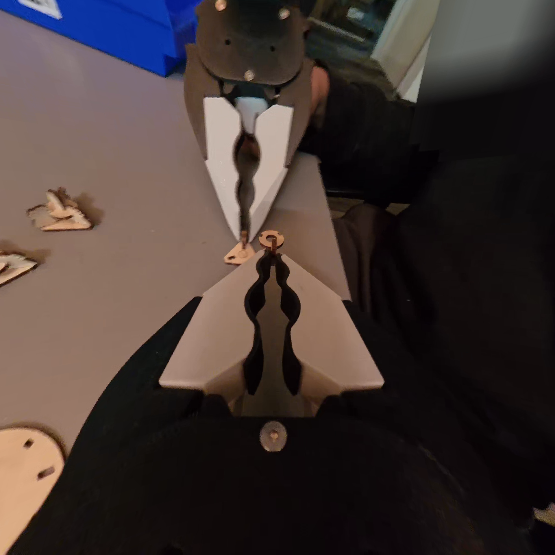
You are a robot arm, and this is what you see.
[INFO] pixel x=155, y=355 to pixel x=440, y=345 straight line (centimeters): 25.6
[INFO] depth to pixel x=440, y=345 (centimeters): 22.8
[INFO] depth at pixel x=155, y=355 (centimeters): 7.2
